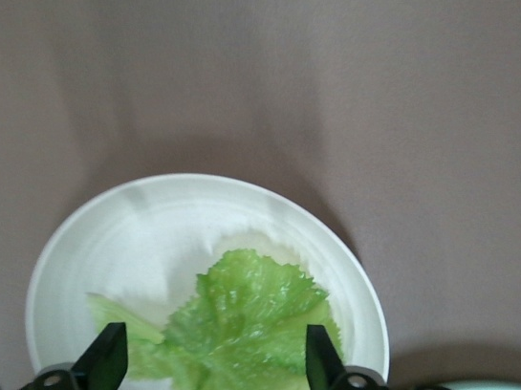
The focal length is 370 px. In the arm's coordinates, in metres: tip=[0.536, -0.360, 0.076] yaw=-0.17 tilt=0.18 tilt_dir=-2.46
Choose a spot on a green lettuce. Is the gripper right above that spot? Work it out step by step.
Green lettuce: at (228, 349)
Where the gripper would land: (234, 289)
Error right in the picture ~ -0.005 m
Error up in the picture ~ -0.042 m
Picture right, in the arm's axes = (cos(yaw), sin(yaw)) = (cos(-0.17), sin(-0.17)) = (0.986, -0.169)
Picture up, in the arm's axes = (-sin(yaw), cos(yaw)) = (0.169, 0.986)
Move = error right * picture right + error up * picture up = -0.005 * (0.986, -0.169) + (-0.042) * (0.169, 0.986) = (-0.012, -0.041) m
Goal = tip + move = (0.536, -0.360) + (-0.012, -0.041) = (0.524, -0.401) m
Distance to move = sqrt((-0.012)**2 + (-0.041)**2) = 0.043 m
Lined up (within 0.02 m)? 0.043 >= 0.02, so no
